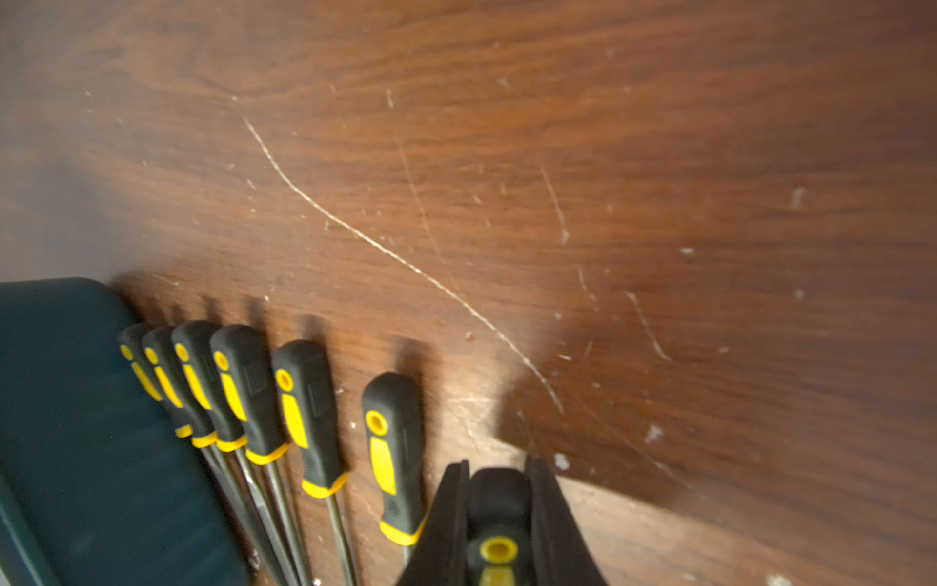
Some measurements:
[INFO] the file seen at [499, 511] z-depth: 0.07m
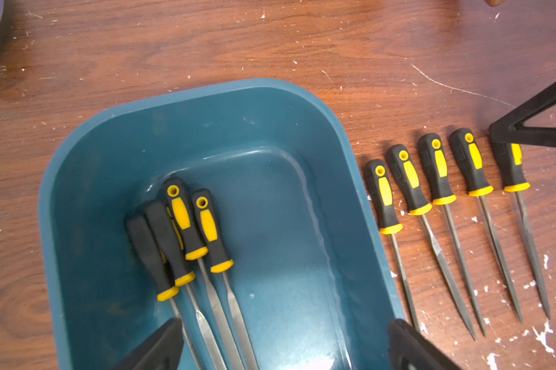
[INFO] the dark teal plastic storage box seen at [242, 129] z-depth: 0.17m
